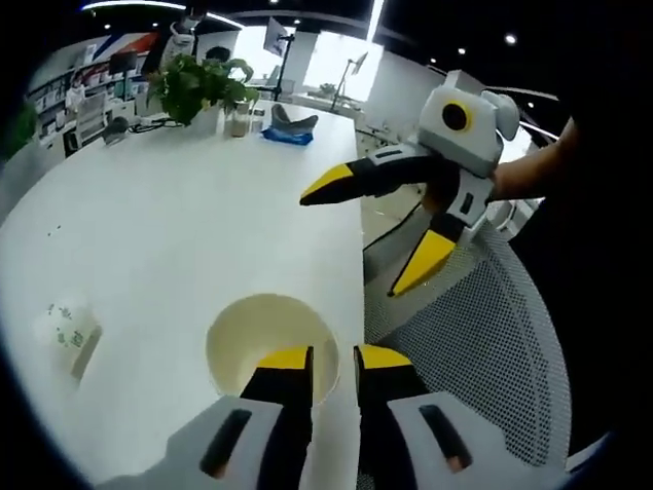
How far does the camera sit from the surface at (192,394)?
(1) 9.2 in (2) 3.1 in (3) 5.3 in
(3)
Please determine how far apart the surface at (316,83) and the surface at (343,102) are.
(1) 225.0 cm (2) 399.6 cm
(1)
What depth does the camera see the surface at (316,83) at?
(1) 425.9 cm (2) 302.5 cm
(1)
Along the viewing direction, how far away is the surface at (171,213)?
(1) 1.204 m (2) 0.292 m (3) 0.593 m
(2)
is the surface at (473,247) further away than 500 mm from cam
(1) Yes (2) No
(2)
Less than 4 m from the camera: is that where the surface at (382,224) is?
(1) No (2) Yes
(2)
